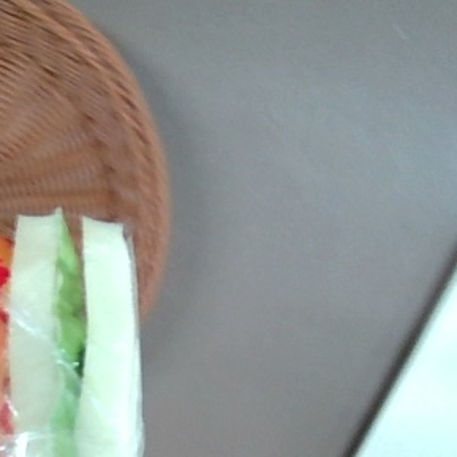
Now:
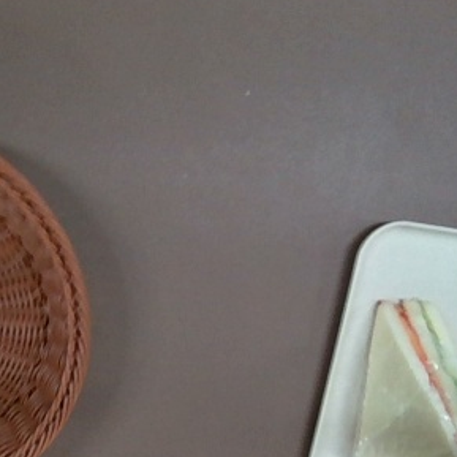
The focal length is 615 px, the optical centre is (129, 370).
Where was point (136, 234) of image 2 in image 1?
[231, 170]
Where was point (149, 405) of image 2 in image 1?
[198, 363]
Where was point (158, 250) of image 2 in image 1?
[251, 194]
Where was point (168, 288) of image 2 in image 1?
[251, 239]
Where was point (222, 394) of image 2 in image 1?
[279, 368]
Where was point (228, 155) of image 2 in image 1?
[356, 102]
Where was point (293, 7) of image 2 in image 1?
out of view
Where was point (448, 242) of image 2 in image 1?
out of view
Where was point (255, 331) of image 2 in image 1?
[333, 307]
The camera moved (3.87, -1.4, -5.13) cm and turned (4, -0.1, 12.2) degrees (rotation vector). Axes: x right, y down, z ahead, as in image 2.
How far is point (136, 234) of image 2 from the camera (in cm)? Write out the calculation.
Match in image 1: (231, 170)
Lens distortion: small
Corrected for the turn = (231, 170) rotated by (-4, 0.1, -12.2) degrees = (191, 200)
Disparity in x = 191 - 136 = 55 px
Pixels from centre = 191 - 129 = 62 px
Depth = (focal length · move right - pixels from centre · move ahead) / disparity = (615 · 3.87 - 62 · (-5.13)) / 55 = (2380.05 - (-318.06)) / 55 = 2698.11 / 55 = 49.1 cm
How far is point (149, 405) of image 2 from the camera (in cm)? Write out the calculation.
Match in image 1: (198, 363)
Lens distortion: small
Corrected for the turn = (198, 363) rotated by (-4, 0.1, -12.2) degrees = (201, 391)
Disparity in x = 201 - 149 = 52 px
Pixels from centre = 201 - 129 = 72 px
Depth = (focal length · move right - pixels from centre · move ahead) / disparity = (615 · 3.87 - 72 · (-5.13)) / 52 = (2380.05 - (-369.36)) / 52 = 2749.41 / 52 = 52.9 cm
